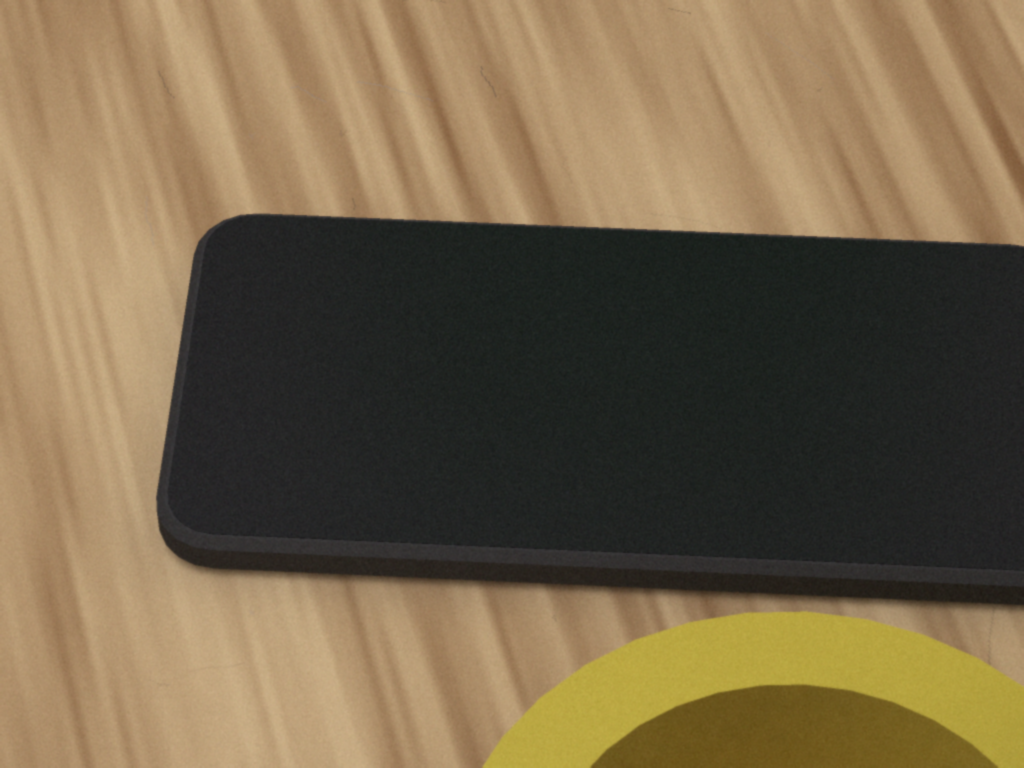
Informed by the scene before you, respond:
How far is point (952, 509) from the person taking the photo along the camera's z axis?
1.815ft

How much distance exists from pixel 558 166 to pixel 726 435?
7.3 cm

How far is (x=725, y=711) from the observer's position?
51.6 cm

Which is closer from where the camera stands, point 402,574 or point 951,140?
point 402,574

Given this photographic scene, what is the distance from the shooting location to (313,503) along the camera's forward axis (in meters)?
0.55

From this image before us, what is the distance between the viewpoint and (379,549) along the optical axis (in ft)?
1.80

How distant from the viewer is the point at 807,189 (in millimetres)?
609

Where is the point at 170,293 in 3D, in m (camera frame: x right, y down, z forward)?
(-0.059, -0.016, 0.594)

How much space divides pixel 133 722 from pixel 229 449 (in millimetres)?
50

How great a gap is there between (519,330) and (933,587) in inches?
3.28

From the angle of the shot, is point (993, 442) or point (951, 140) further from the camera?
point (951, 140)

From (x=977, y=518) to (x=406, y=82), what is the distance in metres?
0.14

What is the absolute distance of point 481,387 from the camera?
0.57 m

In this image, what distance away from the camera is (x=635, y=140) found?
0.62 m

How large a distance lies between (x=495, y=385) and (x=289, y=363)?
35 mm

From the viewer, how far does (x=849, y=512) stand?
55.3 cm

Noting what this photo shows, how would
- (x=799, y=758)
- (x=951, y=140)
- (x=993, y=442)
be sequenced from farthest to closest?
(x=951, y=140) > (x=993, y=442) > (x=799, y=758)

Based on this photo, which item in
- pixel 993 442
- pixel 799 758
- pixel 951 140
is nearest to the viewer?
pixel 799 758

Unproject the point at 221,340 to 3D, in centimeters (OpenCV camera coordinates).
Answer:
(-4.9, -0.7, 57.6)

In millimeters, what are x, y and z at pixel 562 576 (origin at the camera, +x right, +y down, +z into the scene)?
(8, 31, 551)

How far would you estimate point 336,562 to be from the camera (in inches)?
21.70

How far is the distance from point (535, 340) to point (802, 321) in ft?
0.15
